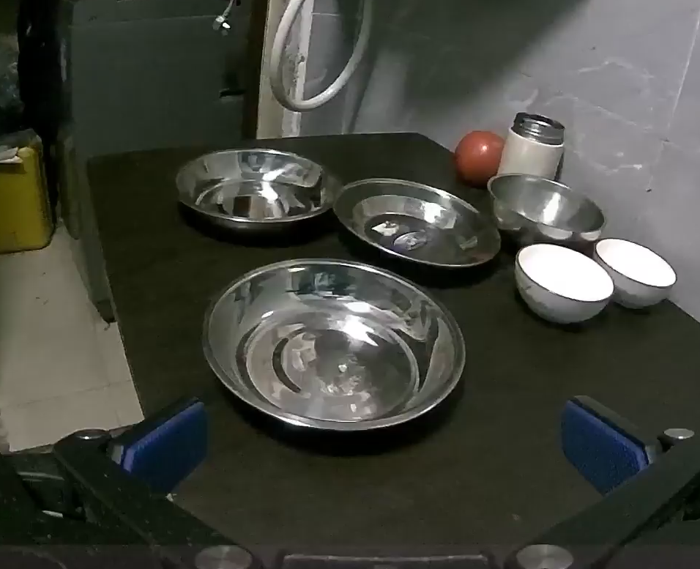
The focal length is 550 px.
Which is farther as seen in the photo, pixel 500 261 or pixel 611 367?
pixel 500 261

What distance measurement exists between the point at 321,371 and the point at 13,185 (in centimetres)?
158.1

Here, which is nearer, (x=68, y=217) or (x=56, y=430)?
(x=56, y=430)

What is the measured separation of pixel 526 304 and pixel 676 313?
0.17 metres

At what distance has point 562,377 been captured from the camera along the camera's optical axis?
1.212 ft

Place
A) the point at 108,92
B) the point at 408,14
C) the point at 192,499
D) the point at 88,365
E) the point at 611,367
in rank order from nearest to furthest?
1. the point at 192,499
2. the point at 611,367
3. the point at 408,14
4. the point at 108,92
5. the point at 88,365

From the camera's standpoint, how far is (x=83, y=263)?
1377 millimetres

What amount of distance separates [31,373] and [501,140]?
1.25 metres

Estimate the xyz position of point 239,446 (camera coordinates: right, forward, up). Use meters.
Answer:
(-0.062, 0.290, -0.090)

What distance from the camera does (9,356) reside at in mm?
1263

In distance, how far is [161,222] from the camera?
48.2 cm

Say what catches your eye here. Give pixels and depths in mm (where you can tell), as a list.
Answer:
- white flask [534, 147]: 550 mm
- large steel plate [333, 341]: 362 mm
- steel bowl [545, 206]
- tomato [478, 156]: 615 mm
- dark table [526, 455]: 307 mm

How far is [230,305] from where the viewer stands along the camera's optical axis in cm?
35.6

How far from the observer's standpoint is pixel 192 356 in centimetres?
34.5

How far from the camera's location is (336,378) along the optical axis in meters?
0.34

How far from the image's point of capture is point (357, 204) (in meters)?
0.51

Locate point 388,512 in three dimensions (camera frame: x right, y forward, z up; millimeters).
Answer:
(19, 266, -118)
